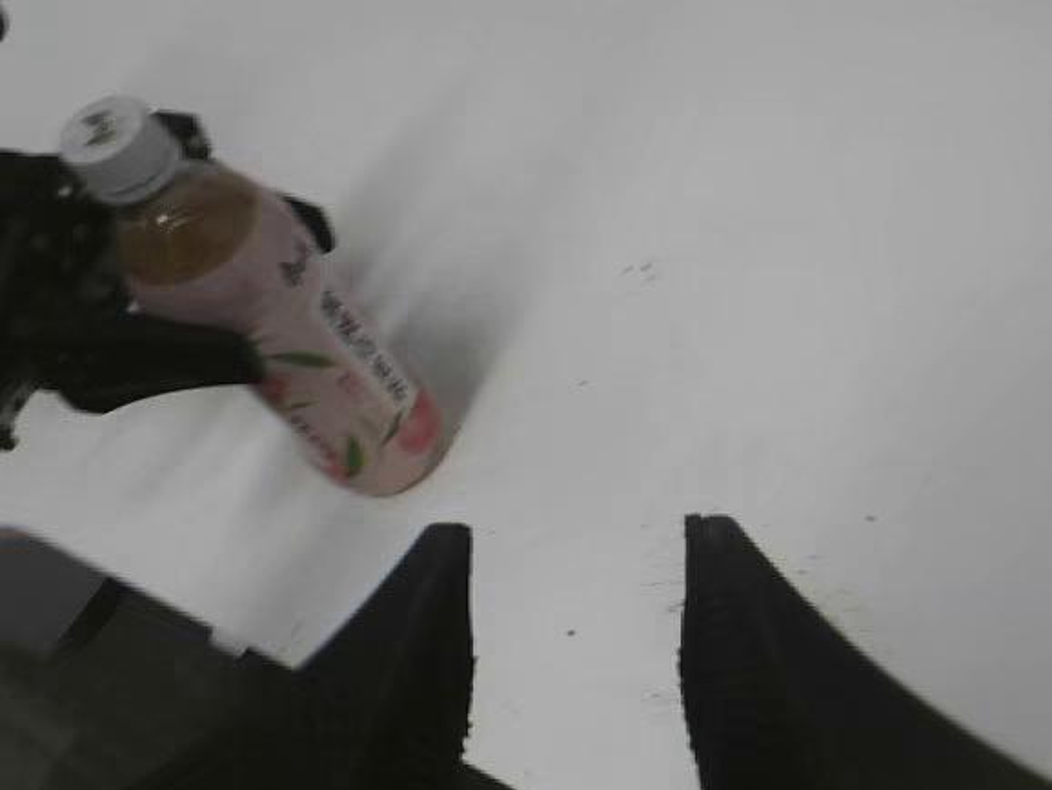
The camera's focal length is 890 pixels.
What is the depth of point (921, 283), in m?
0.457
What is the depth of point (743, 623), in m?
0.090
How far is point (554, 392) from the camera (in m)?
0.461
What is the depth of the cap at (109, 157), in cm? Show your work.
Real size ≈ 3.3 cm
Edges: (81, 179), (163, 119)
Apparent size = √((163 - 81)² + (179 - 119)²) = 102 px
Depth = focal length · real size / apparent size = 890 · 3.3 / 102 = 28.8 cm
